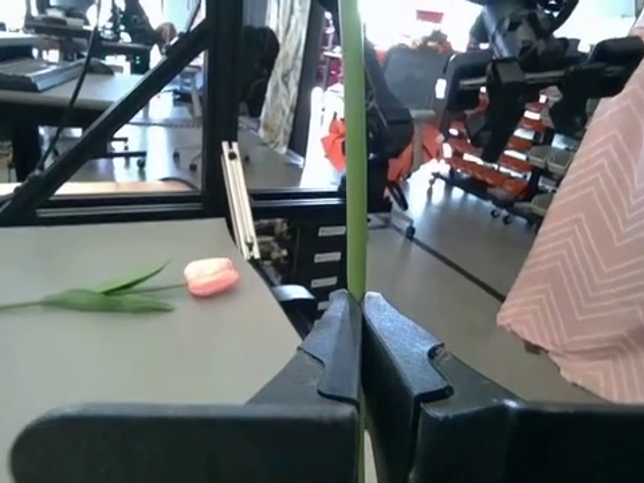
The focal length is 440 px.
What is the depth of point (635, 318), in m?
1.575
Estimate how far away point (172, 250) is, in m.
0.462
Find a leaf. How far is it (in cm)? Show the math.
Pixel: (86, 301)
Edge pixels: (45, 298), (171, 305)
Apparent size = √((171 - 45)² + (305 - 298)²) = 126 px
Actual size ≈ 9.9 cm
Depth = focal length · actual size / apparent size = 440 · 9.9 / 126 = 34.6 cm
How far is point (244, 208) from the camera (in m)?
0.519
